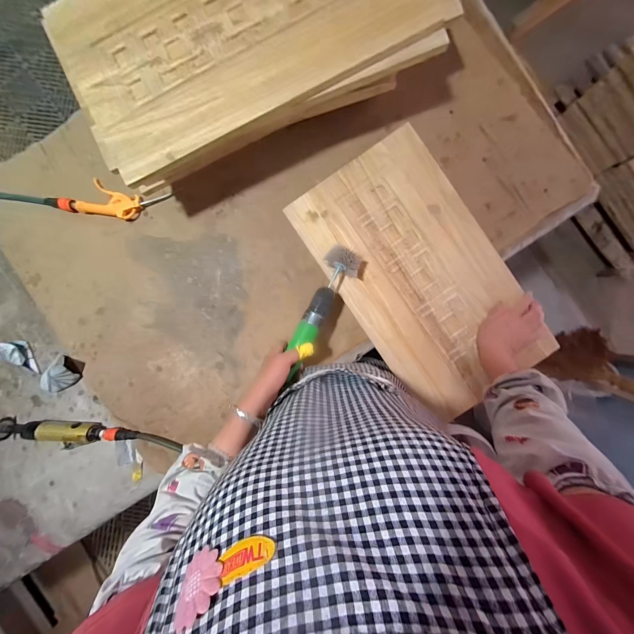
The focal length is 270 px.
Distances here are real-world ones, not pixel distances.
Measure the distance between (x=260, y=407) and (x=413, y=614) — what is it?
1.026ft

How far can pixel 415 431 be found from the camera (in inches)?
9.48

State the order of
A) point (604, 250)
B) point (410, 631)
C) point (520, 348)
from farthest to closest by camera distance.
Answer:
1. point (604, 250)
2. point (520, 348)
3. point (410, 631)

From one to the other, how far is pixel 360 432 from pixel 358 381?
0.168 meters

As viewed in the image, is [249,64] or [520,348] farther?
[520,348]

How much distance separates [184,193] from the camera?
0.586 m

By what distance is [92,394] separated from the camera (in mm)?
585

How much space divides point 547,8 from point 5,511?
2549 millimetres

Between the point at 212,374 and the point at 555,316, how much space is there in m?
1.749

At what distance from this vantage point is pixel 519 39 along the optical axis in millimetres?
1268

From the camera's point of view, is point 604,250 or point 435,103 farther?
point 604,250

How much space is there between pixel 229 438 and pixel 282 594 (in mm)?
255

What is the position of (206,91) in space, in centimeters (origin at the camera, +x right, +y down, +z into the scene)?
(-17.9, -36.5, 43.3)

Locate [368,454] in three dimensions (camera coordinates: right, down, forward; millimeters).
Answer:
(43, 115, 223)

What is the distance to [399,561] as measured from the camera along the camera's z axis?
16.7 cm

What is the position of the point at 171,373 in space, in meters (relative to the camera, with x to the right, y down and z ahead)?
(-0.316, 0.123, 0.582)

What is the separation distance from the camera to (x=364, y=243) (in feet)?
1.870

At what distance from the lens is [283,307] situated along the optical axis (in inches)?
23.19

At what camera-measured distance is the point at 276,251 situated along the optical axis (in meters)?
0.586

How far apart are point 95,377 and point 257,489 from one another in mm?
567

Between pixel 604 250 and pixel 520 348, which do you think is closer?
pixel 520 348

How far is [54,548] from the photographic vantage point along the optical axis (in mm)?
586

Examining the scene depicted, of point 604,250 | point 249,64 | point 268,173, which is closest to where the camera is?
point 249,64
